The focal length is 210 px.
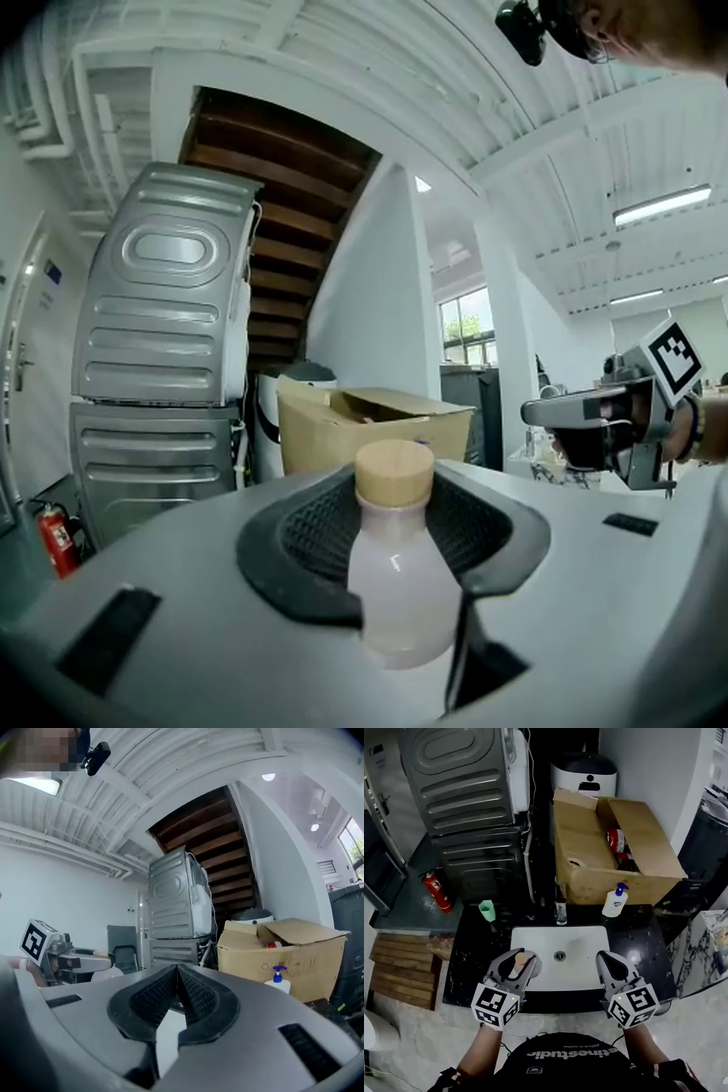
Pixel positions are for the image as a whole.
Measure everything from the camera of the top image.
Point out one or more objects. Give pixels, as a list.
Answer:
- bottle [397,583]

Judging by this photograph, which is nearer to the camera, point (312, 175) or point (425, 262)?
point (425, 262)

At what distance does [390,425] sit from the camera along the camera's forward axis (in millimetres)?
530

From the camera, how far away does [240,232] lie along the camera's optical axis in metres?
0.63

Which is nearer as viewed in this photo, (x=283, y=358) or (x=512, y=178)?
(x=512, y=178)

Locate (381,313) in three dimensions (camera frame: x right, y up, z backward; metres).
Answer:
(0.108, 0.314, -1.302)

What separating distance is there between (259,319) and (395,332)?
4.874ft

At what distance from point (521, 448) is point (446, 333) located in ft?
13.31

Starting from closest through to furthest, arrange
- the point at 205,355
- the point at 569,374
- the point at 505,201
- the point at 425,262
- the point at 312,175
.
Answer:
the point at 205,355
the point at 425,262
the point at 312,175
the point at 505,201
the point at 569,374

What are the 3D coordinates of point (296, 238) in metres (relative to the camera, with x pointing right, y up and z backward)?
(-0.547, 0.986, -1.526)

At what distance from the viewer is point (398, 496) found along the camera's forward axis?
0.08 metres

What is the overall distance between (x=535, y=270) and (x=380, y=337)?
3.05 meters

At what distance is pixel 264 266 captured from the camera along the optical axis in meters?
1.63

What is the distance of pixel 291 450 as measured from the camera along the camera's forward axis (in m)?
0.66

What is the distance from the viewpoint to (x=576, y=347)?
4.11m

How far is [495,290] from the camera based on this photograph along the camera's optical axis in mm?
1480

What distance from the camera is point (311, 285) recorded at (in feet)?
6.25

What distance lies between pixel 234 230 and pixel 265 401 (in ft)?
3.21
